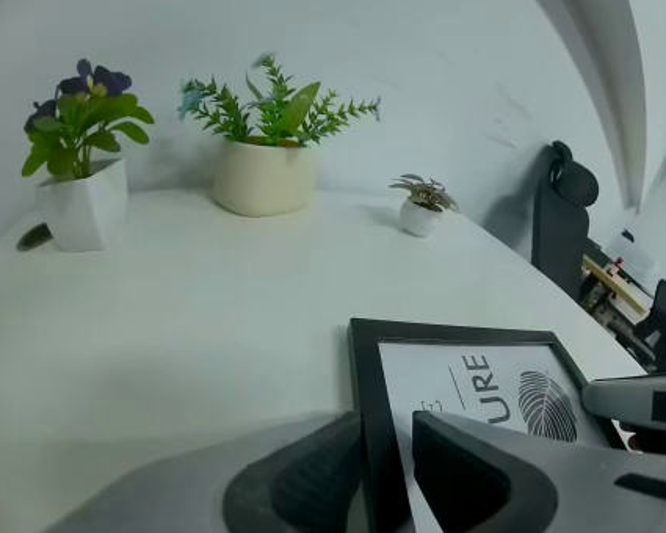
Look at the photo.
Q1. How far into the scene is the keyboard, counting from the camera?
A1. I don't see any keyboard in this image.

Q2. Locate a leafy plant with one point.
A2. column 268, row 157

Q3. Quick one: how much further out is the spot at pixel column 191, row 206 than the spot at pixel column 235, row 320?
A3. 12.8 centimetres.

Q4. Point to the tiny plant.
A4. column 422, row 198

